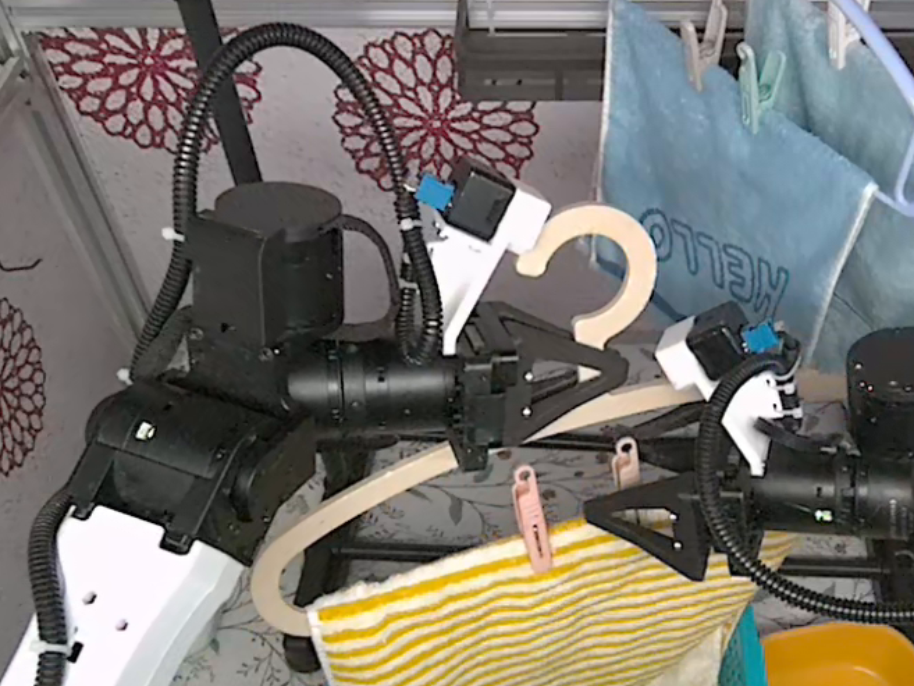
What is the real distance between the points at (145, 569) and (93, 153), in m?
0.82
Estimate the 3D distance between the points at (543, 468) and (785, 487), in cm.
56.2
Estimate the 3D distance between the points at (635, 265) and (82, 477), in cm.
28.6
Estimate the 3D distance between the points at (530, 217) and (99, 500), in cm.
23.4
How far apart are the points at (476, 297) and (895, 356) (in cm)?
21.3
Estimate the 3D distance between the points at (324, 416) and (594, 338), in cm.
15.1
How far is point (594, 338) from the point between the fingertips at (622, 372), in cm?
2.6
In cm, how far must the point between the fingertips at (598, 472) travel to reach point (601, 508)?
4.0
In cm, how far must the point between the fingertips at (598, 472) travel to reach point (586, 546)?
4.9
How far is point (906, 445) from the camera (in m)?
0.53
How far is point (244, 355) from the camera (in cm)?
47.0
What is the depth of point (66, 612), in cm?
42.1
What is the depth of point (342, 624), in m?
0.61
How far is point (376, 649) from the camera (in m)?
0.62
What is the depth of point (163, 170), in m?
1.10
